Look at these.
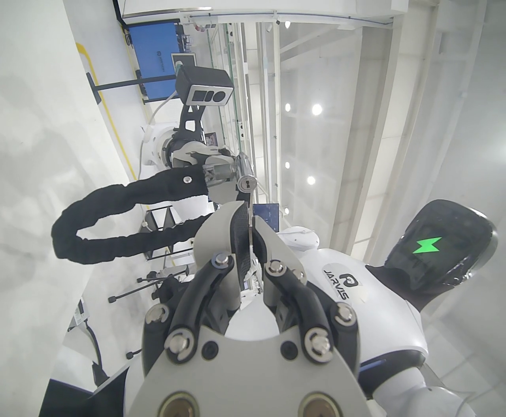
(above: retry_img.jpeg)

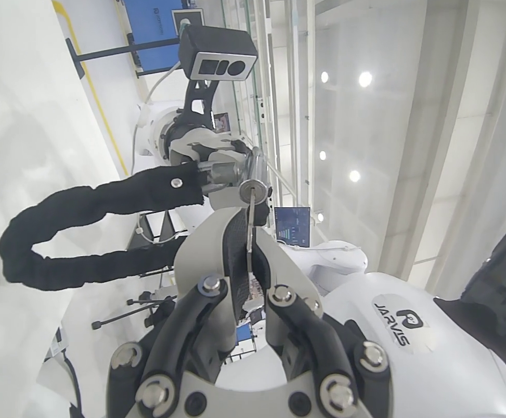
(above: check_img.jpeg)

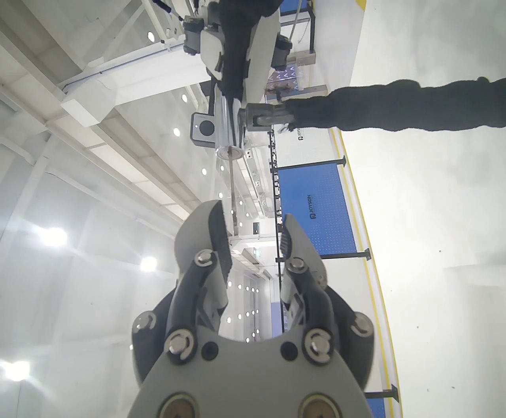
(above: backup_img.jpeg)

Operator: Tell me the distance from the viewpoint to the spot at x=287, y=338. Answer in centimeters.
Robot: approx. 6.1 cm
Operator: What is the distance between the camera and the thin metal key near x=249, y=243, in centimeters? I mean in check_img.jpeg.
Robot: approx. 11.6 cm
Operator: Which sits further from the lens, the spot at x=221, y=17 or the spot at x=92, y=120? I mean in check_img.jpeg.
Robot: the spot at x=221, y=17
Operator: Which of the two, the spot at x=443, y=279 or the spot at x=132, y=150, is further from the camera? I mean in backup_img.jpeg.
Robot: the spot at x=132, y=150
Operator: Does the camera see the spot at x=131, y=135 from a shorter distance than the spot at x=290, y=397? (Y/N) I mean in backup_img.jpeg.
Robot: N
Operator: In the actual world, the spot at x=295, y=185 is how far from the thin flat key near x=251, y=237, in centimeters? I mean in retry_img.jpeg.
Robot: approx. 603.4 cm
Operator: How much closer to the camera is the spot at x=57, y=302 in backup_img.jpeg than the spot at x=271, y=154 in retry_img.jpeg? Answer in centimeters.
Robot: 258.5 cm
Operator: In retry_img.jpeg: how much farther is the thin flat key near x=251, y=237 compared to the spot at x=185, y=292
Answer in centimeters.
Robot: approx. 3.9 cm
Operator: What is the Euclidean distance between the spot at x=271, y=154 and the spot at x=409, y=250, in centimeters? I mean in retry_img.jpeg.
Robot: approx. 557.6 cm
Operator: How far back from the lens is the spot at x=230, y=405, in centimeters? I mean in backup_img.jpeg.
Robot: approx. 4.6 cm
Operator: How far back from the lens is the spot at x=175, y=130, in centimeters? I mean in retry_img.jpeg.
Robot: approx. 29.6 cm
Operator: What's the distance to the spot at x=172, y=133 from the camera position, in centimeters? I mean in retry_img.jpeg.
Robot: approx. 29.4 cm
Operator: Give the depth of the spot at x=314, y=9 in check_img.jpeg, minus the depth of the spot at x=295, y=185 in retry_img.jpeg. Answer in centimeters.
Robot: -121.9 cm
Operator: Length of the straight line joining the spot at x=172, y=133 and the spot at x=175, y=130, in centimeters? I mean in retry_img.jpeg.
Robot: approx. 0.7 cm
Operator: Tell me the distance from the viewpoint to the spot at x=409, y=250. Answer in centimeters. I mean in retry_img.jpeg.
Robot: approx. 43.5 cm
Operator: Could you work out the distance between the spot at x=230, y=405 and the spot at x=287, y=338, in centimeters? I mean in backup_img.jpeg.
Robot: approx. 2.5 cm
